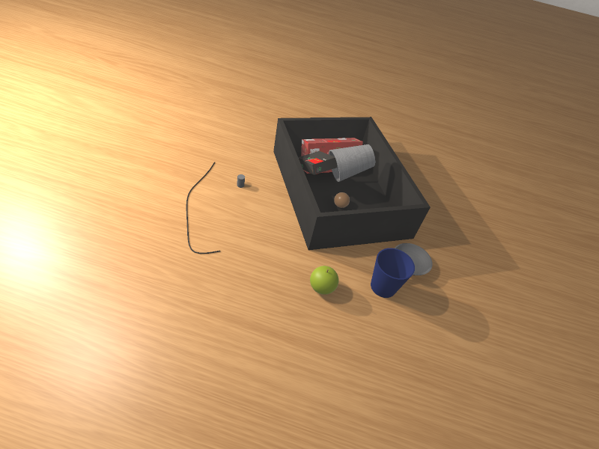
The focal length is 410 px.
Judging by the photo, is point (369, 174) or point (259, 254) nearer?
point (259, 254)

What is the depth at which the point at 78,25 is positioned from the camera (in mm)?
1645

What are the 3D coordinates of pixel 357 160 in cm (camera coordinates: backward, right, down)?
(-107.8, 15.2, -16.7)

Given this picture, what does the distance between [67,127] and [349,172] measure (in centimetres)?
83.3

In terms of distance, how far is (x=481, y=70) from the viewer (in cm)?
196.5

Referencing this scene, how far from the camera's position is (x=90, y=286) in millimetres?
866

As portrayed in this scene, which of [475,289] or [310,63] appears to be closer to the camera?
[475,289]

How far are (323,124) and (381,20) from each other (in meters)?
1.313

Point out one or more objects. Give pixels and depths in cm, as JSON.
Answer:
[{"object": "cup", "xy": [392, 267], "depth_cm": 97.9}, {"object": "box", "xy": [317, 162], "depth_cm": 107.9}, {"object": "ball", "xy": [341, 200], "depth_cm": 111.8}]

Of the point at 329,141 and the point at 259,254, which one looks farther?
the point at 329,141

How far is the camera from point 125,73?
1457 mm

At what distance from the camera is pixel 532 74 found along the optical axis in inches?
79.94

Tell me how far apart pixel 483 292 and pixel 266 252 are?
546mm

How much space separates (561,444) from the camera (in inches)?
31.21

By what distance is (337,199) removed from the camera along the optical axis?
1.123m

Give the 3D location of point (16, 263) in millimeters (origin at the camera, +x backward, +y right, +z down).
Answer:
(-877, -603, 82)

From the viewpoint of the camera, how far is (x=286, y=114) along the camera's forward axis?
1439mm

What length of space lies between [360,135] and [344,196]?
0.288 m
